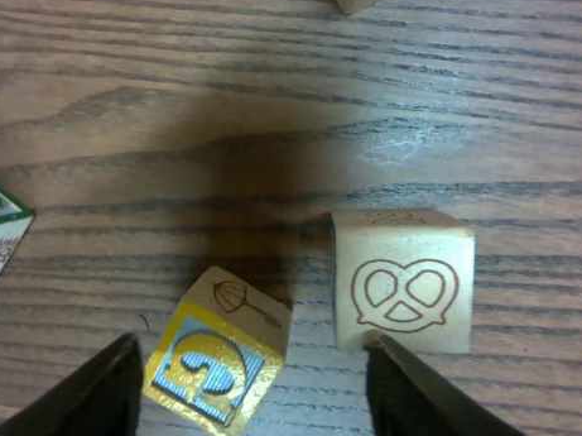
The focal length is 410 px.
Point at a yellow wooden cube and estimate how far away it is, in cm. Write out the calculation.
Pixel: (215, 362)
Edge pixels: (169, 323), (271, 383)
Span in pixels = √((271 − 169)² + (383 − 323)²) = 118 px
Physical span ≈ 2.9 cm
Depth = focal length × physical span ÷ span in pixels = 410 × 2.9 ÷ 118 = 10.1 cm
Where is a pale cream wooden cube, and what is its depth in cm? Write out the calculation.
Pixel: (403, 248)
Edge pixels: (336, 281), (472, 281)
Span in pixels = 472 − 336 = 136 px
Physical span ≈ 2.9 cm
Depth = focal length × physical span ÷ span in pixels = 410 × 2.9 ÷ 136 = 8.7 cm
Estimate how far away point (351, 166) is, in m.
0.119
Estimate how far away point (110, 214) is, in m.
0.132
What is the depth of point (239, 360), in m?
0.099
